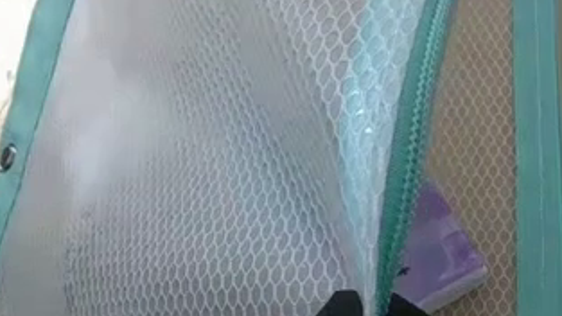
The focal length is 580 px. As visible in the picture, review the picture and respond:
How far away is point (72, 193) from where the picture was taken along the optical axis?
24.7 cm

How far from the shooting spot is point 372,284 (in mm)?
100

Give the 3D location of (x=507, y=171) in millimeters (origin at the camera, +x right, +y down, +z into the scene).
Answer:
(80, 5, 200)

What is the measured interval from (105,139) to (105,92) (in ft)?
0.078

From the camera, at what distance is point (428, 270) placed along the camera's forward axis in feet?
0.608

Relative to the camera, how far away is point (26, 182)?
264mm

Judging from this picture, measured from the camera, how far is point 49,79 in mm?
285

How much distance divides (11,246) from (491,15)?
0.218m

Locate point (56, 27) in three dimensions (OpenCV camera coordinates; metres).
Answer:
(-0.108, -0.062, 0.295)

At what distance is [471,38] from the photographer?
226 mm

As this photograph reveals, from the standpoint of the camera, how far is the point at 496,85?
0.705 ft

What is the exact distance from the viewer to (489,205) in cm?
19.6

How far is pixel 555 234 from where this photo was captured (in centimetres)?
18.6

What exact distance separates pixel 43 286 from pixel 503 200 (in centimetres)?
17.8

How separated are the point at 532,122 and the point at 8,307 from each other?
215mm

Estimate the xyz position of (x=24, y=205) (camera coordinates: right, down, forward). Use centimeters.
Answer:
(-11.1, 2.1, 25.8)
